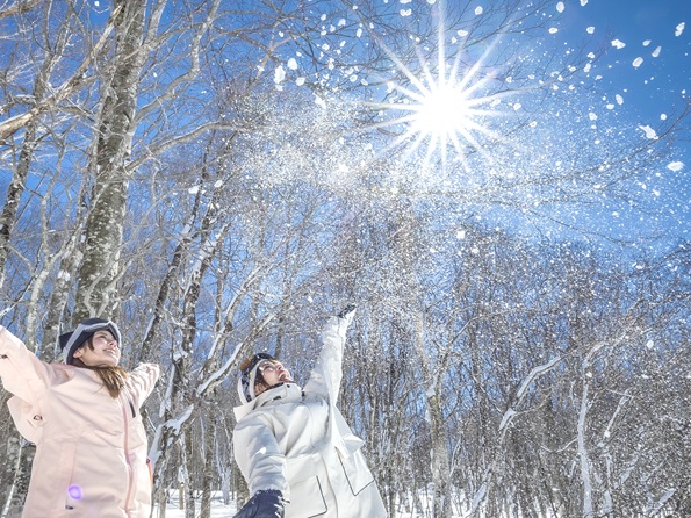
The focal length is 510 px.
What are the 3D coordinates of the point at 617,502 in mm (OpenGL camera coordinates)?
(6760, -6155, -13278)

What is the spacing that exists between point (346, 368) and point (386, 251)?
4.77 metres

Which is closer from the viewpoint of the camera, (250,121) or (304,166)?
(250,121)

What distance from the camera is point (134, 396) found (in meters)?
2.39

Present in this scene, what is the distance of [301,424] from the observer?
2537 mm

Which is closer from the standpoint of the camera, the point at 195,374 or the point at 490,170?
the point at 490,170

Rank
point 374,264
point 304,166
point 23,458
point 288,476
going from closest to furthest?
1. point 288,476
2. point 23,458
3. point 304,166
4. point 374,264

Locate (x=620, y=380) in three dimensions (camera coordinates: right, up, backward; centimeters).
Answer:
(701, -316, -1377)

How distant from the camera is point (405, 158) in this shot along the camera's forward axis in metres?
7.39

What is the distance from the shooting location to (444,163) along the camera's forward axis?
271 inches

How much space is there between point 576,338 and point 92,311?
12018 millimetres

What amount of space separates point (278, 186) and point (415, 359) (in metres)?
6.44

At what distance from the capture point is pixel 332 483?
2461 millimetres

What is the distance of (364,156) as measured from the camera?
7.19 meters

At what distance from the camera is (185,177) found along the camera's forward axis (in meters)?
7.78

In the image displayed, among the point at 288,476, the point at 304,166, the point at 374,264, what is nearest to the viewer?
the point at 288,476

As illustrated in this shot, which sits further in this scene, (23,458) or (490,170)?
(490,170)

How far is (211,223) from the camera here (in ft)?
27.2

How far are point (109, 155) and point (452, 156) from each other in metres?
4.24

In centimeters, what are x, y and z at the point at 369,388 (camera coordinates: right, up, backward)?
(60, -354, -1374)

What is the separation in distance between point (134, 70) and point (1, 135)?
198 cm

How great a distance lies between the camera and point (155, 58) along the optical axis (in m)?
5.51

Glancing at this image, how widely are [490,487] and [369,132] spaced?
11.1m
